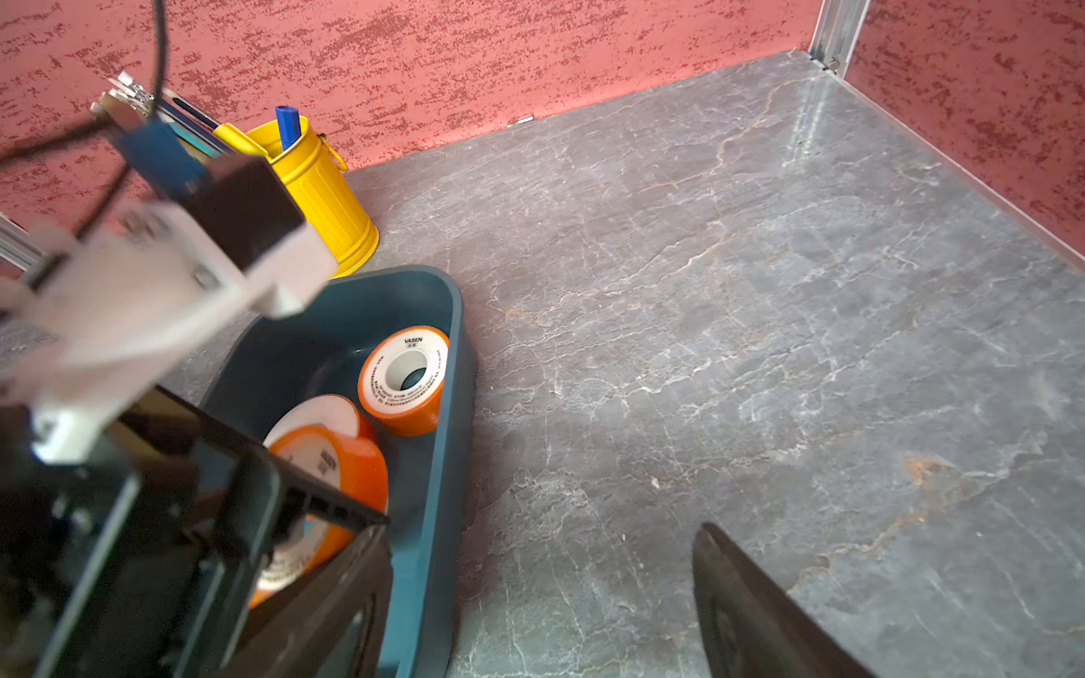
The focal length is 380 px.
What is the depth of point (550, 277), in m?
0.32
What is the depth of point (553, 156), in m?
0.43
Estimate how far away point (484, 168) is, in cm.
44.9
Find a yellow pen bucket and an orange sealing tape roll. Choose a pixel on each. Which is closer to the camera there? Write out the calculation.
Yellow pen bucket: at (307, 168), depth ≈ 32.2 cm
Orange sealing tape roll: at (412, 351), depth ≈ 27.4 cm
Comparison: 27.4 < 32.2
Closer to the camera: orange sealing tape roll
